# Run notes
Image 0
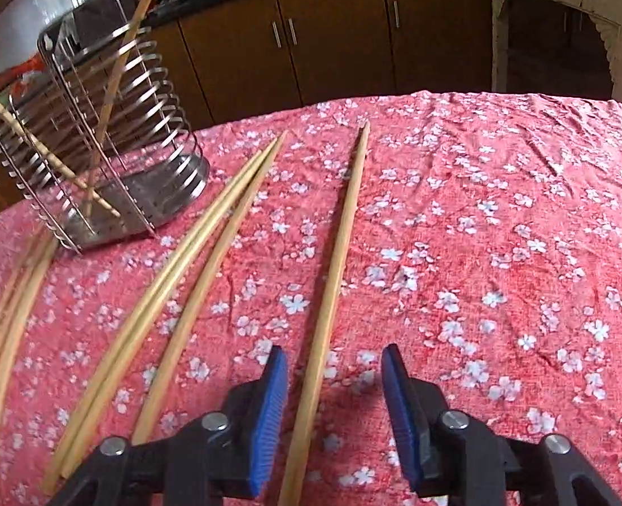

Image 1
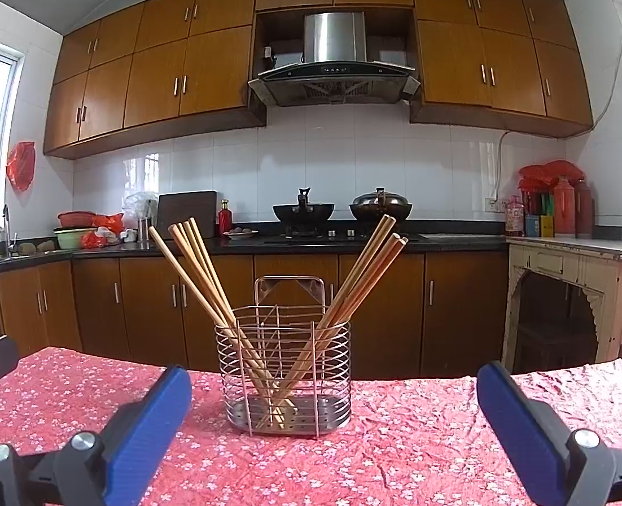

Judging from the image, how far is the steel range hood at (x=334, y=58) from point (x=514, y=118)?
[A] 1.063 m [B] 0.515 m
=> A
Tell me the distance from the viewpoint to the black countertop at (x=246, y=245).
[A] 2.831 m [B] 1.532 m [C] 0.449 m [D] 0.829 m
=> B
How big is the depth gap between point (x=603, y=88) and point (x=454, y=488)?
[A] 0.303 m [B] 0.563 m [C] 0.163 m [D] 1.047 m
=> D
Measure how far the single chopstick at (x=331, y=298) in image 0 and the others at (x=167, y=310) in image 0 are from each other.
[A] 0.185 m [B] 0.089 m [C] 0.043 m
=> B
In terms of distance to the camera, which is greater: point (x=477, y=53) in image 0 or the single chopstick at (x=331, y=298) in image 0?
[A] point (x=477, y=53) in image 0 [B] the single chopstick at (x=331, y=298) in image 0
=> A
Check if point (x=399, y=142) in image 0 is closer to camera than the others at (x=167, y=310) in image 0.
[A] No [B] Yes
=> A
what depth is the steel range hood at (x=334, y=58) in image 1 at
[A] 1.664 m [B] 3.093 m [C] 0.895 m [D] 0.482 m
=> A
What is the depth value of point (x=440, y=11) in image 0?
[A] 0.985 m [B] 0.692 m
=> A
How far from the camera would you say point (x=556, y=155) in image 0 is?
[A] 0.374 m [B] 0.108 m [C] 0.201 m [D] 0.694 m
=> C
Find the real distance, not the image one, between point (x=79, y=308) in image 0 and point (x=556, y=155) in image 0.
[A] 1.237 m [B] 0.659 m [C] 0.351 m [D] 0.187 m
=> C
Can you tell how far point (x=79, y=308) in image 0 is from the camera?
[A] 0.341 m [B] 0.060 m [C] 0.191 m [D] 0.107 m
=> C
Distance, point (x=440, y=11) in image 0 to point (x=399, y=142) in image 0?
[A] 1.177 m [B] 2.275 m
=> A
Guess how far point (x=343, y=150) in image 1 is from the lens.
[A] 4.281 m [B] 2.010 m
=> B
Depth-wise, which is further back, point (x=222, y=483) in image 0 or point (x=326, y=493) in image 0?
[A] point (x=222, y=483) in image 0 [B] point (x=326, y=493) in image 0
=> B
